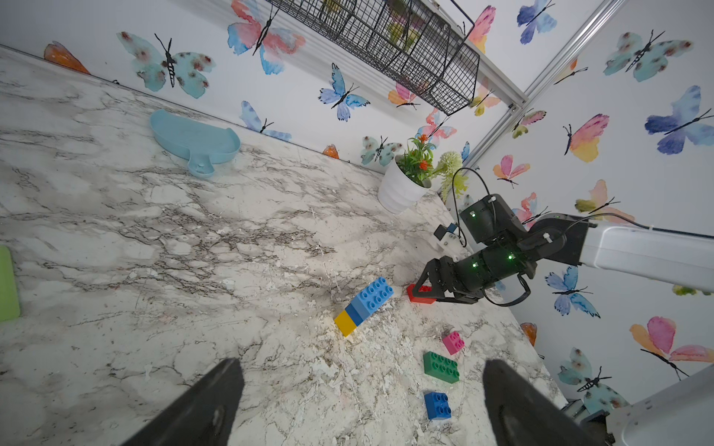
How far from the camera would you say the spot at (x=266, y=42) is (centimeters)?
54.1 cm.
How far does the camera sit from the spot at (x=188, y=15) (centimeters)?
47.8 cm.
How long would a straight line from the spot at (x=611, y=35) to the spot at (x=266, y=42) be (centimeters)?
91.0 cm.
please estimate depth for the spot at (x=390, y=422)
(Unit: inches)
14.0 in.
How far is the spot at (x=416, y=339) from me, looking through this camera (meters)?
0.474 m.
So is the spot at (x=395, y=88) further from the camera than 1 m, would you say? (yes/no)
No.
